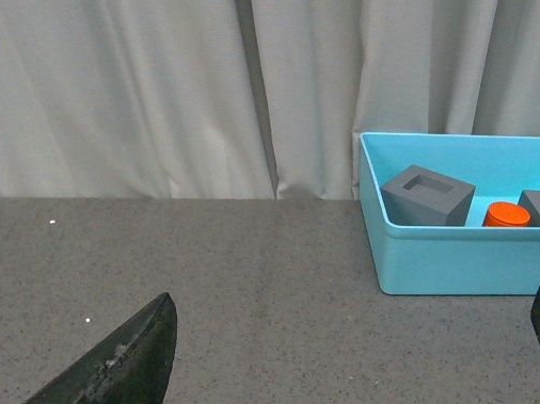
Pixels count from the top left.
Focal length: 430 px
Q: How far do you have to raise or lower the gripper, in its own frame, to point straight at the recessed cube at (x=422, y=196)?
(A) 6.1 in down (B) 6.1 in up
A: (A)
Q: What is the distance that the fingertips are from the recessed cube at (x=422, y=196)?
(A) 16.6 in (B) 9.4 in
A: (A)
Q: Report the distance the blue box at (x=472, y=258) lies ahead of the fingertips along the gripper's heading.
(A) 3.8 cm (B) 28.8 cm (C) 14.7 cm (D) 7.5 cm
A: (B)
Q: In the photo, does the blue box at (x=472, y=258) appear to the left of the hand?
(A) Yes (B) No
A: (B)
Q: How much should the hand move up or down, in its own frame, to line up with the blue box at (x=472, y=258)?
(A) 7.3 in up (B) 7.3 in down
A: (B)
